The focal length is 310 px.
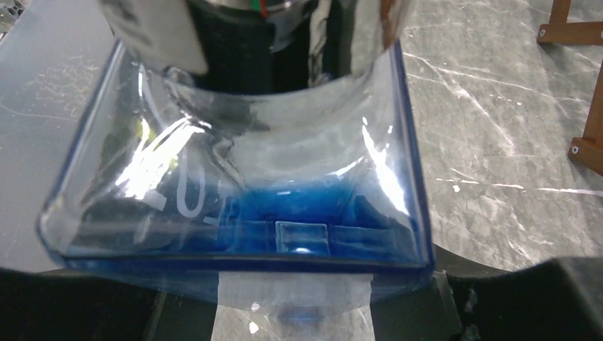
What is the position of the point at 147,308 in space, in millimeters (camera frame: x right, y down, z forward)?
(-36, 31, 69)

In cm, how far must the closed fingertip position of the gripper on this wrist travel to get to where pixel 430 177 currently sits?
22.2

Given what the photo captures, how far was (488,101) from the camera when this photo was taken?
35.0cm

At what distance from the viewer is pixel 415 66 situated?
386 mm

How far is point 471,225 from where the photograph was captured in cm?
29.8

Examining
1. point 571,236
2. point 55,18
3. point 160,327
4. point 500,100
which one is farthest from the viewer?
point 55,18

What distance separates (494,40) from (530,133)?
13.4 centimetres

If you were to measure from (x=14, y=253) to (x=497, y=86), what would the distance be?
606 millimetres

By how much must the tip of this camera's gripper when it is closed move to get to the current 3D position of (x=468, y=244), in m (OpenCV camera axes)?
(0.160, 0.053, 0.143)

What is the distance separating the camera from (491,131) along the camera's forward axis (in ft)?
1.095

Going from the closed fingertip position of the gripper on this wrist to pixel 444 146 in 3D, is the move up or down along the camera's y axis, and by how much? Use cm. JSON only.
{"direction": "up", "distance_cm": 4.3}

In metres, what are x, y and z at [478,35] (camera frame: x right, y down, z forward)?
(0.218, -0.170, 0.389)

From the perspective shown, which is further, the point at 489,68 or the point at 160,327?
the point at 489,68

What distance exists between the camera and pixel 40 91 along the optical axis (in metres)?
0.481

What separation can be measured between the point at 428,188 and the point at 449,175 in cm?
2.7

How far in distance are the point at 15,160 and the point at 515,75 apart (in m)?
0.665

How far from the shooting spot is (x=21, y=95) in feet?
1.591

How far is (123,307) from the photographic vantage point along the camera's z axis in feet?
0.198

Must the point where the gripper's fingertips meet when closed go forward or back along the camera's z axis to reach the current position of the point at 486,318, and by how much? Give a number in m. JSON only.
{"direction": "back", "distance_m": 0.101}

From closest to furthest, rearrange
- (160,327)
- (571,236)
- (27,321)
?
1. (27,321)
2. (160,327)
3. (571,236)

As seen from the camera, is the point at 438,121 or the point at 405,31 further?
the point at 405,31

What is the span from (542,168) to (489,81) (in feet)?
0.385

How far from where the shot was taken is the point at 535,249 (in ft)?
0.921

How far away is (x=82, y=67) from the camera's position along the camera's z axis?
0.488 metres

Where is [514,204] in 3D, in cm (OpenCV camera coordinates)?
(20.3, 3.5, 30.0)

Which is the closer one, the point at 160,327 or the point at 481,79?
the point at 160,327

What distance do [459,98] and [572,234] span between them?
176 mm
